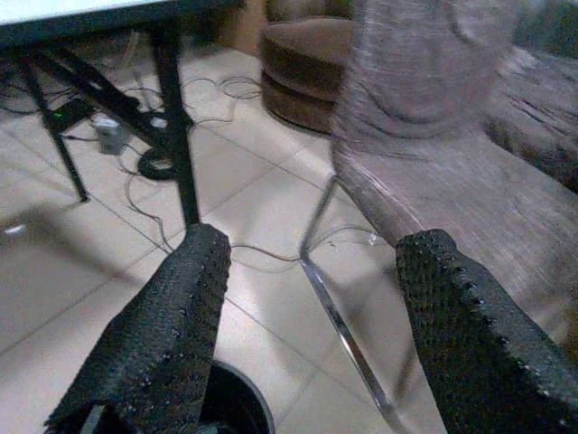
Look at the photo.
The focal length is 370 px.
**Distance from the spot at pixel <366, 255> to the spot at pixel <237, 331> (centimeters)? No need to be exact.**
Around 42 centimetres.

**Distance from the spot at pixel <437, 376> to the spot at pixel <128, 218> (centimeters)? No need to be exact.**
Around 111 centimetres.

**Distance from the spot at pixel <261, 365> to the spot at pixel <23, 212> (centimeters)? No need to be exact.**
Around 80 centimetres.

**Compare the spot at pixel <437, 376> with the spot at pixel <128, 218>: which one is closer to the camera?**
The spot at pixel <437, 376>.

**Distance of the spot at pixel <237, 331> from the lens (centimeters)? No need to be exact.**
Around 87 centimetres.

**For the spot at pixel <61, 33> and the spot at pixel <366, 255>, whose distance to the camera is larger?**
The spot at pixel <366, 255>.

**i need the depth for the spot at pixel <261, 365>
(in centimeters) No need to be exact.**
Around 82 centimetres.

